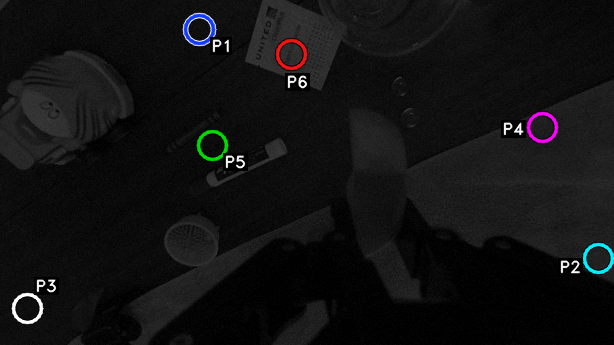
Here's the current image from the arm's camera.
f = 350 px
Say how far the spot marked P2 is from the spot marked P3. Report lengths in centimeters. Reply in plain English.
Between the spot marked P2 and the spot marked P3, the distance is 74.3 centimetres.
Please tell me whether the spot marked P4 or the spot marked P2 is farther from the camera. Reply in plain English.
Given the spot marked P4 and the spot marked P2, the farther one from the lens is the spot marked P2.
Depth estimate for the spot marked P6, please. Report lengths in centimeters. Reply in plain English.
The distance from the camera to the spot marked P6 is 34.1 centimetres.
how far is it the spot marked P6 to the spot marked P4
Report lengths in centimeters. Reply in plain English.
As the crow flies, the spot marked P6 to the spot marked P4 is 26.5 centimetres.
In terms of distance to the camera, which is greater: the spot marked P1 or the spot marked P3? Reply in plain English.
From the camera's viewpoint, the farther of the spot marked P1 and the spot marked P3 is the spot marked P3.
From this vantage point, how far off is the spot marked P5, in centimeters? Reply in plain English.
The camera's distance to the spot marked P5 comes out to 38.3 centimetres.
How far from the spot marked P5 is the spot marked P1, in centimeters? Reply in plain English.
A string stretched from the spot marked P1 to the spot marked P5 would measure 11.7 centimetres.
